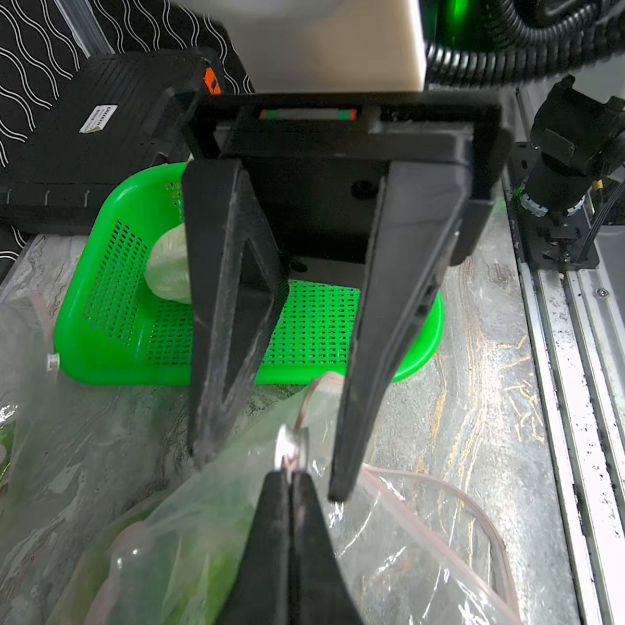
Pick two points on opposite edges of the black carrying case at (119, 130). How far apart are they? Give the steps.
True size: about 38.2 cm
Opposite edges: (45, 233), (179, 49)
Size in pixels = sqrt((179 - 45)^2 + (233 - 49)^2) = 228 px
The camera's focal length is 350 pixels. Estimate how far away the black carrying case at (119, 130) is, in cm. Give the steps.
Depth = focal length * true size / size in pixels = 350 * 38.2 / 228 = 58.6 cm
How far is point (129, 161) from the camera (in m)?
0.499
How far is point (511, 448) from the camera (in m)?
0.328
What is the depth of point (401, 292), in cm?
9.1
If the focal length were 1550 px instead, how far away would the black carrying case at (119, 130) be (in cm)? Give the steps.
Depth = focal length * true size / size in pixels = 1550 * 38.2 / 228 = 259.7 cm
